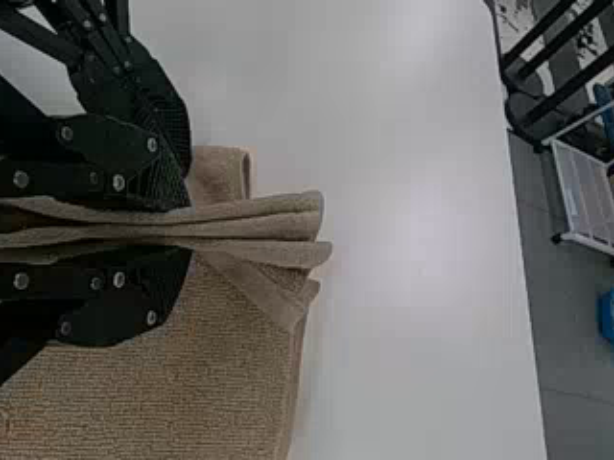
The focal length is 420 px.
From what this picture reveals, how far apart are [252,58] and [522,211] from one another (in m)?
1.684

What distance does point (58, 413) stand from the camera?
237mm

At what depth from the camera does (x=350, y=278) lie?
347 millimetres

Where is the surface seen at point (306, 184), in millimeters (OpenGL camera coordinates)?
(0, 40, -371)

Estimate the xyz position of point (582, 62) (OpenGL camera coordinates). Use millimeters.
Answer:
(1849, 1130, -2660)

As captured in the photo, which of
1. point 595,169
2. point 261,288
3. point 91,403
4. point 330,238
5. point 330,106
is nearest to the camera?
point 91,403

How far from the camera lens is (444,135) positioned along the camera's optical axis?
18.44 inches

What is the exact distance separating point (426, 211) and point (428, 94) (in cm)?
16.6

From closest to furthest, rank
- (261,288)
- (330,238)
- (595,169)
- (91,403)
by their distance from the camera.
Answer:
(91,403) → (261,288) → (330,238) → (595,169)

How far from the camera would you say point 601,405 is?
1.481m

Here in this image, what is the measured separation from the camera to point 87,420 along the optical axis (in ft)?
0.787

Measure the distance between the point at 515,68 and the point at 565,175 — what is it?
69.2 cm

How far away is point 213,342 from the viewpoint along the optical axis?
27.5 cm

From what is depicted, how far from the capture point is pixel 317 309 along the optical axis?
0.325m

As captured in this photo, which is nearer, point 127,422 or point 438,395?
point 127,422

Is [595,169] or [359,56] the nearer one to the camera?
[359,56]

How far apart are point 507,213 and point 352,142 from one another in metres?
0.196

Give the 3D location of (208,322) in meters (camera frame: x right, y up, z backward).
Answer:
(-0.064, -0.061, -0.278)

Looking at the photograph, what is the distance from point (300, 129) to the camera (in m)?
0.394

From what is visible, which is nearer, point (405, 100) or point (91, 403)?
point (91, 403)

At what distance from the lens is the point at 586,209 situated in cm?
181.9

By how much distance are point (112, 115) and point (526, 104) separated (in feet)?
7.527

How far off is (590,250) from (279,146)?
1990 millimetres
